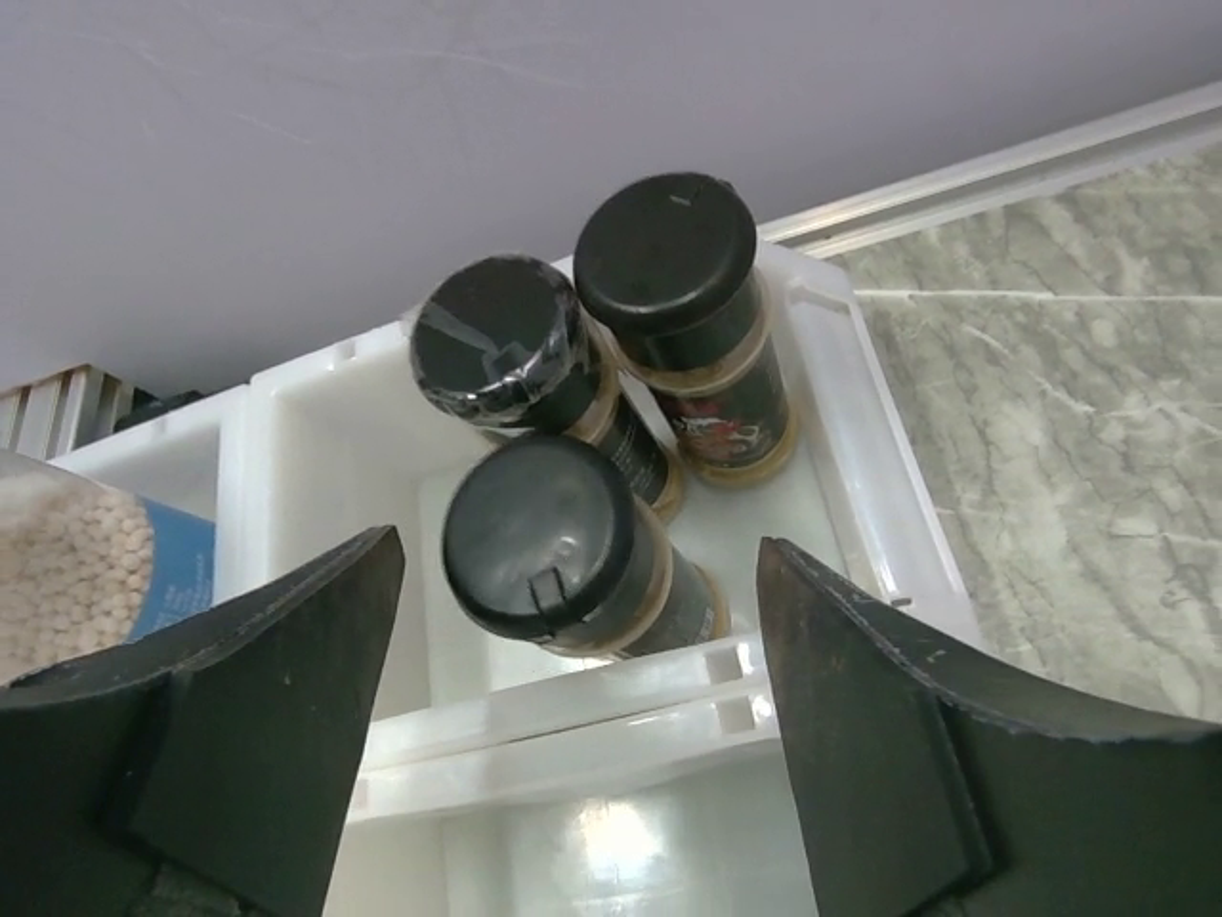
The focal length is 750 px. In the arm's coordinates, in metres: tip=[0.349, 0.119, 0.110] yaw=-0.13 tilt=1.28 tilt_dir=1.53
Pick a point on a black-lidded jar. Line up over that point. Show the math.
Black-lidded jar: pixel (558, 562)
Spot straight below the gripper: (578, 552)
Offset right in the picture: about 0.000 m
Offset up in the picture: about -0.004 m
Picture right, in the arm's axes = (cos(yaw), sin(yaw)) = (cos(-0.13), sin(-0.13)) = (0.992, -0.130)
Picture up, in the arm's axes = (-sin(yaw), cos(yaw)) = (0.130, 0.992)
Move = offset right * picture right + offset up * picture up = 0.000 * (0.992, -0.130) + (-0.004) * (0.130, 0.992) = (-0.001, -0.004) m
New position = tip + move = (0.349, 0.119) + (-0.001, -0.004) = (0.348, 0.115) m
Distance to move = sqrt((-0.001)^2 + (-0.004)^2) = 0.004 m
Lined up before the move (within 0.02 m)? 0.004 < 0.02, so yes
